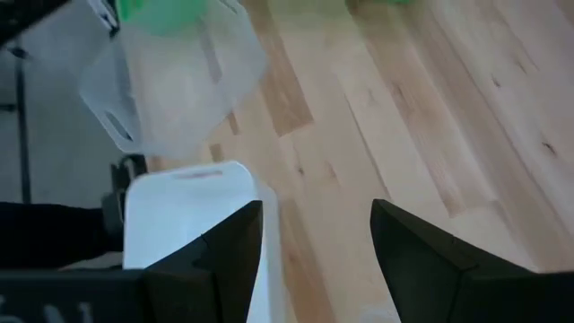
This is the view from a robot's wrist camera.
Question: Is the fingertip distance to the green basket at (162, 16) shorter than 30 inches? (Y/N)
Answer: Y.

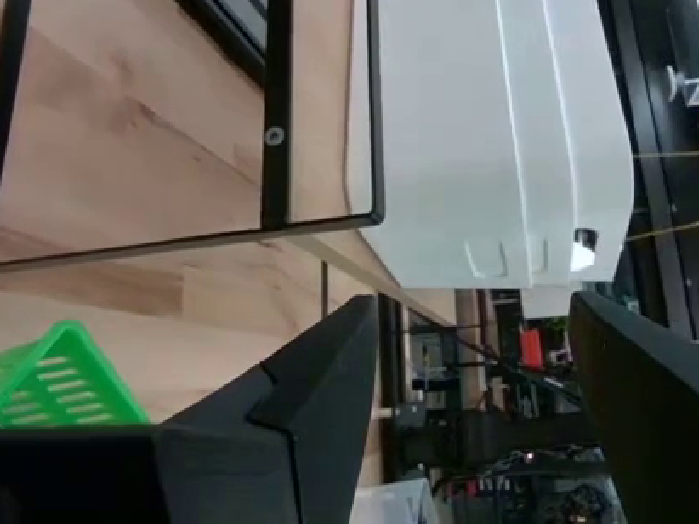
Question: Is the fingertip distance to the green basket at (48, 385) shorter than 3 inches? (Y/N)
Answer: N.

